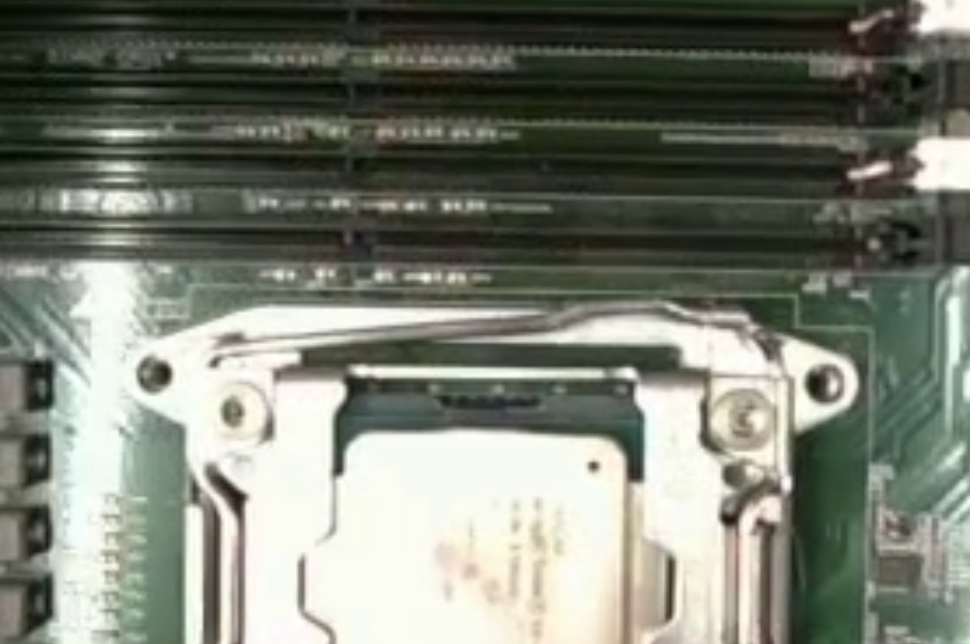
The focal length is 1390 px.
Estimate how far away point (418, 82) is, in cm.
19.1
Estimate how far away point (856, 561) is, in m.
0.196
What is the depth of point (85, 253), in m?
0.195
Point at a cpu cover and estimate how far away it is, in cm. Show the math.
Pixel: (712, 596)
Edges: (188, 570), (787, 586)
Size in the image = √((787 − 188)² + (586 − 570)²) = 599 px
Actual size ≈ 8.2 cm
Depth = focal length × actual size / size in the image = 1390 × 8.2 / 599 = 19.0 cm
